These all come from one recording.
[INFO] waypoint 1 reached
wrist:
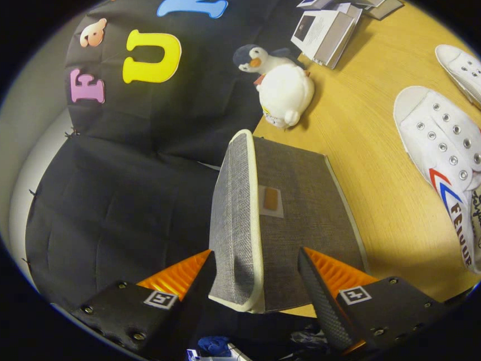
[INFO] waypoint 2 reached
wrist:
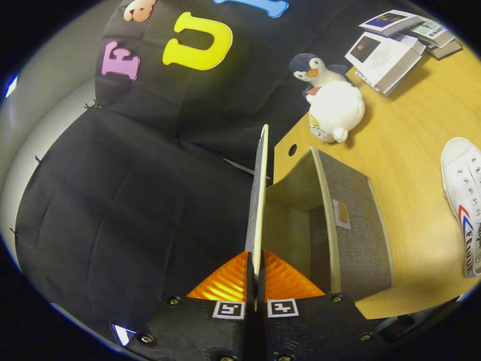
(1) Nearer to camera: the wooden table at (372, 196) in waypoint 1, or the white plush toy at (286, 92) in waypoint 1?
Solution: the wooden table
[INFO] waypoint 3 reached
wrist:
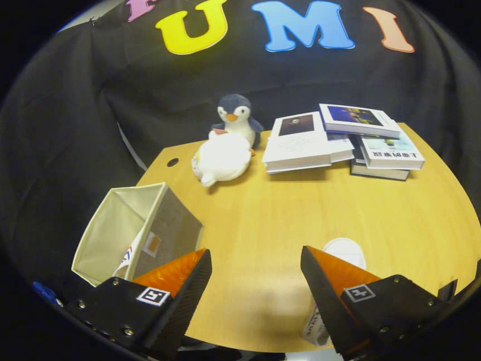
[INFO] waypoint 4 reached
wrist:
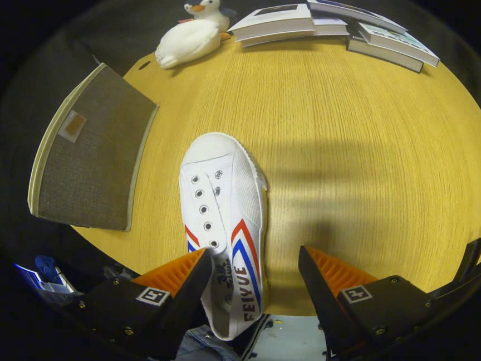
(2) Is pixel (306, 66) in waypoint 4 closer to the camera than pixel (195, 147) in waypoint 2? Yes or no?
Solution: yes
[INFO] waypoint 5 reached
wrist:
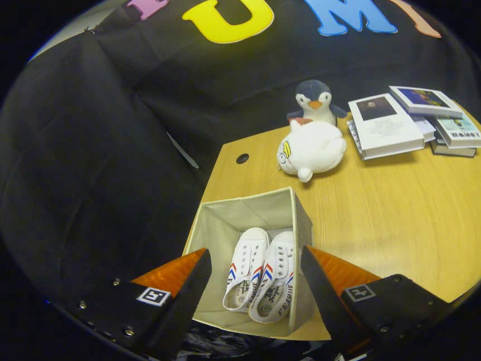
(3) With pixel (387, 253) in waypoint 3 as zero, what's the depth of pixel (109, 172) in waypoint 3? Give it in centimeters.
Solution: about 61.1 cm
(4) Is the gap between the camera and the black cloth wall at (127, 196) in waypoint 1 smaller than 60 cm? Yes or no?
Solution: no
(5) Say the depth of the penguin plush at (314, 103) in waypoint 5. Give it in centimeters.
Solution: about 42.5 cm
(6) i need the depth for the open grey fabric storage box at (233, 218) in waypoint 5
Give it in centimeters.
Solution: about 38.6 cm
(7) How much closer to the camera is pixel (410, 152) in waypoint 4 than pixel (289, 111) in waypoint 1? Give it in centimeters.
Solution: 23.7 cm
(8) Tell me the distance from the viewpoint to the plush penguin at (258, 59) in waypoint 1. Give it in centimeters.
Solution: about 39.7 cm
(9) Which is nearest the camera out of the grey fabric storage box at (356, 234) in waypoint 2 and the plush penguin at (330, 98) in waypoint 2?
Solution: the grey fabric storage box
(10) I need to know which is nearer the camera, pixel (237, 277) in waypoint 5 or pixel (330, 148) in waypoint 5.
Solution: pixel (237, 277) in waypoint 5
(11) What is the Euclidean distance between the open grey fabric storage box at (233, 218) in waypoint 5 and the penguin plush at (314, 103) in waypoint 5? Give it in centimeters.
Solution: about 39.9 cm
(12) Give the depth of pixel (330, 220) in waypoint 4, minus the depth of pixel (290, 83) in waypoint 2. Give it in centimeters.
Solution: -47.3 cm
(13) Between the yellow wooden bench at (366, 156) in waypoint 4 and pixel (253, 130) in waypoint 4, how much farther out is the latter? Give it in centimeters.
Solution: about 6.0 cm
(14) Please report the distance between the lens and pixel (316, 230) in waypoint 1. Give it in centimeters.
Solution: about 20.0 cm
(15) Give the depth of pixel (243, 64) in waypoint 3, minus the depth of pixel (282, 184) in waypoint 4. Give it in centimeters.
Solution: 36.9 cm
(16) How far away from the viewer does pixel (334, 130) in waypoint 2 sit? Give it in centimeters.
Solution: about 39.3 cm
